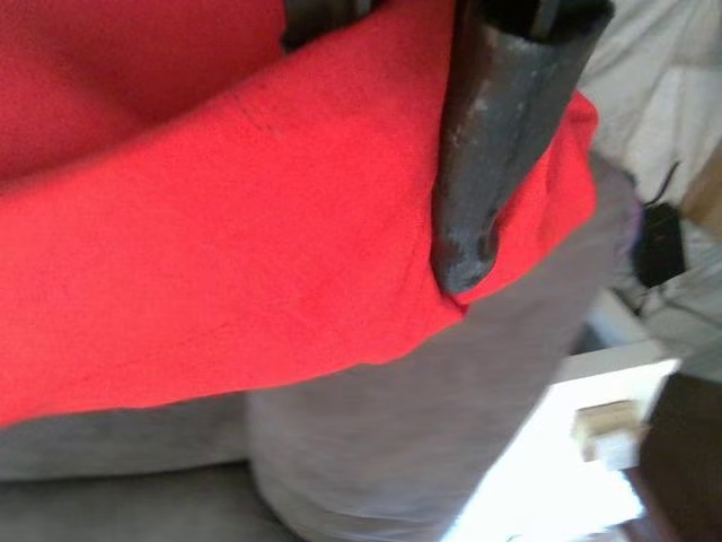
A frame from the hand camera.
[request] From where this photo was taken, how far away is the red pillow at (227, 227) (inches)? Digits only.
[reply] 2.4
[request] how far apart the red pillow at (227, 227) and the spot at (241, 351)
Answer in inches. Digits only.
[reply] 1.0
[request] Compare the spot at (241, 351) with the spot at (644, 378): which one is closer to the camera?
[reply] spot at (241, 351)
